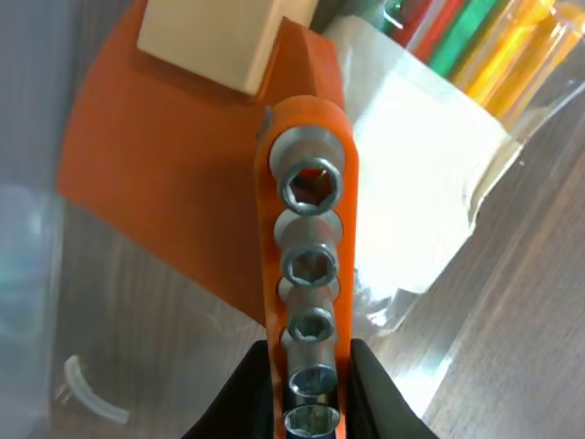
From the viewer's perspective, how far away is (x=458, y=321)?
0.515 ft

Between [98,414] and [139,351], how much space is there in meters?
0.044

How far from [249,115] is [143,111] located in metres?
0.032

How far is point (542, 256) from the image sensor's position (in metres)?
0.145

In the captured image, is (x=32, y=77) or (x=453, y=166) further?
(x=32, y=77)

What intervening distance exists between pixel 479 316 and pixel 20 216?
0.179m

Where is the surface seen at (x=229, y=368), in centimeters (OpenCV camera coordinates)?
(-2.7, 6.4, 17.0)

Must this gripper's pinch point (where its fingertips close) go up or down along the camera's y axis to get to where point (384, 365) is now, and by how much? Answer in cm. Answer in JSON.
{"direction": "down", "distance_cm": 2.8}

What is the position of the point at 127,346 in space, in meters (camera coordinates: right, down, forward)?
(-0.068, 0.053, 0.167)

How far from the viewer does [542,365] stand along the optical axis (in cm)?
16.4

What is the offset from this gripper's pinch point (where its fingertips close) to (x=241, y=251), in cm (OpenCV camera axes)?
(-1.6, -2.7, -0.3)

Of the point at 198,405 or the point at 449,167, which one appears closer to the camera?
the point at 449,167

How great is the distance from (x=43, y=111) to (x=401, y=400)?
0.450 ft

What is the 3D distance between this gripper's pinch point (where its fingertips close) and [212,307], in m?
0.073

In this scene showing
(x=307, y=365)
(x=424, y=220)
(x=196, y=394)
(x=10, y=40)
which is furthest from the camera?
(x=196, y=394)

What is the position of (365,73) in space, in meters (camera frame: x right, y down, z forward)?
(0.016, -0.032, 0.085)

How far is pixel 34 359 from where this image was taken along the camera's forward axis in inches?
6.78

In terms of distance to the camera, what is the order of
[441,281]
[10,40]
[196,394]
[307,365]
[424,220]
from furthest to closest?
[196,394], [441,281], [10,40], [424,220], [307,365]

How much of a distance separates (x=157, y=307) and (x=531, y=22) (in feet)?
0.505

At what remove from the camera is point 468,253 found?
0.145 m

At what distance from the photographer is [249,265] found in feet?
0.298

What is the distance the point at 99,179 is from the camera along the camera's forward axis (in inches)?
4.54

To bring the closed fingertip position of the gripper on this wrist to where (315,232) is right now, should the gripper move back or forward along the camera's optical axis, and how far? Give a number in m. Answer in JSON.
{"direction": "back", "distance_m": 0.028}

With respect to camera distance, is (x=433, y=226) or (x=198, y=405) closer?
(x=433, y=226)

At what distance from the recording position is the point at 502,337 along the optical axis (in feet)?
0.521

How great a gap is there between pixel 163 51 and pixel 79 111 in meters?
0.038

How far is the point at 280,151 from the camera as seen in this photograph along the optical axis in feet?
0.210
